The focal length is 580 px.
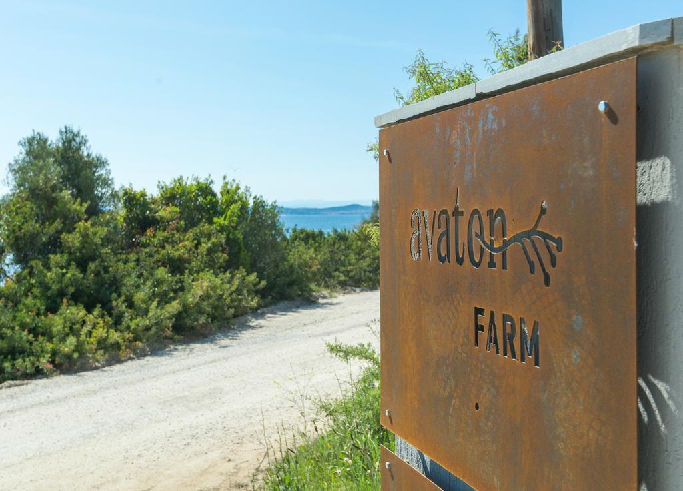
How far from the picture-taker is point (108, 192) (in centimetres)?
1412

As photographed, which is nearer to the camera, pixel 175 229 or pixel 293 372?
pixel 293 372

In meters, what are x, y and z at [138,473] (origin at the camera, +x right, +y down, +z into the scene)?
(-1.85, 2.08, 5.23)

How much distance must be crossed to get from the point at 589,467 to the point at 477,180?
0.84 m

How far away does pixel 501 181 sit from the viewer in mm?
1642

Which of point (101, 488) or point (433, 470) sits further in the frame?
point (101, 488)

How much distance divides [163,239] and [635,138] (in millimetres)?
12830

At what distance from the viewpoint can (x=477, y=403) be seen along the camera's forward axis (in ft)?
5.73

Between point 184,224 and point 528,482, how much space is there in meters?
13.4

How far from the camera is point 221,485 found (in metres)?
4.86

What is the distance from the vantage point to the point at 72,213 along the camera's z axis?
37.8 feet

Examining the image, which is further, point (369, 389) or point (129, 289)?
point (129, 289)

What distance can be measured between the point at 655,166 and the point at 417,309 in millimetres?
1004

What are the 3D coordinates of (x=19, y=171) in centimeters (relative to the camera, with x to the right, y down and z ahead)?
(-662, -152, 1184)

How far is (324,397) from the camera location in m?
6.76

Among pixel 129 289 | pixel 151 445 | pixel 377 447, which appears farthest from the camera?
pixel 129 289

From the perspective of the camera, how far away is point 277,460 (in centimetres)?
498

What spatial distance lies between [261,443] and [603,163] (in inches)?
204

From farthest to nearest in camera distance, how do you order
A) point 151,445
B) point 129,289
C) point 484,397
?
point 129,289, point 151,445, point 484,397

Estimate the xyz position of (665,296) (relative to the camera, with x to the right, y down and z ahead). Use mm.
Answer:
(708, 112, 1258)

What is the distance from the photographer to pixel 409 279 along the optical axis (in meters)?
2.15

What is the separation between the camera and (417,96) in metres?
5.13

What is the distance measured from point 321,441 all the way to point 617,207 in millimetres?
3928
